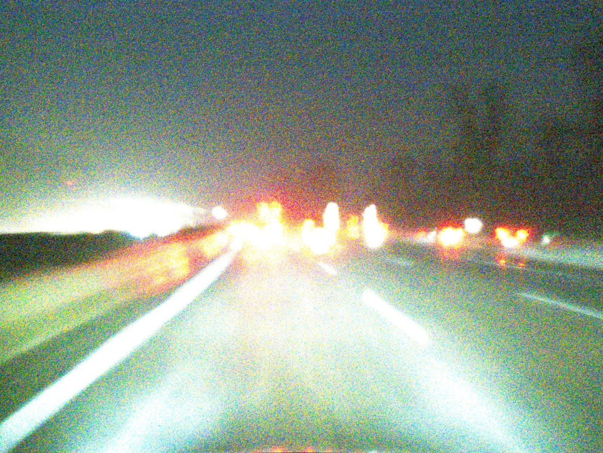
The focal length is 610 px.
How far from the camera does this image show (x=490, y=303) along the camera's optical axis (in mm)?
12089

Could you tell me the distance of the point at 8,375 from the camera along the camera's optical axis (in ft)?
20.2

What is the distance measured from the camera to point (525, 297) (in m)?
13.2

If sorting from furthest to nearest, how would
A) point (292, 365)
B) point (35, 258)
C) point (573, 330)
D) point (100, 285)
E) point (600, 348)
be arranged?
point (100, 285) > point (35, 258) > point (573, 330) > point (600, 348) > point (292, 365)

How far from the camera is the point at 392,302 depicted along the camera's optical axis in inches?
459

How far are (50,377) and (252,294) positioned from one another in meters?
7.41

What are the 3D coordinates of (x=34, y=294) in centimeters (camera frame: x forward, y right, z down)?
(786, -346, 84)

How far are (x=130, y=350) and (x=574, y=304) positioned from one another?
28.5ft

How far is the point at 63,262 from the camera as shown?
10.4 m

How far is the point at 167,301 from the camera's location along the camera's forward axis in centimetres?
1191

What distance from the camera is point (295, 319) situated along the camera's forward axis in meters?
9.78

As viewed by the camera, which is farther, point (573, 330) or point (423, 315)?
point (423, 315)

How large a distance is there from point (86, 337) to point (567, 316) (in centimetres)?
763

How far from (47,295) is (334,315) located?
443cm

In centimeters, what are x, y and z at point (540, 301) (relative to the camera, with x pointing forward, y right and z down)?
(1287, 503, 149)

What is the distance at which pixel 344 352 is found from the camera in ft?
23.9

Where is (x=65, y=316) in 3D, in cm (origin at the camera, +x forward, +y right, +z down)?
(869, -338, 122)

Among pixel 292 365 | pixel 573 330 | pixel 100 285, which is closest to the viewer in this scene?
pixel 292 365

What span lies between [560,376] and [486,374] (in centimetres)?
74

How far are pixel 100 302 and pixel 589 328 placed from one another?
313 inches

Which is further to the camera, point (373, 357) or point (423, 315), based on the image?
point (423, 315)

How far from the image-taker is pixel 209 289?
14.1m

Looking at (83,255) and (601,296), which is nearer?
(83,255)
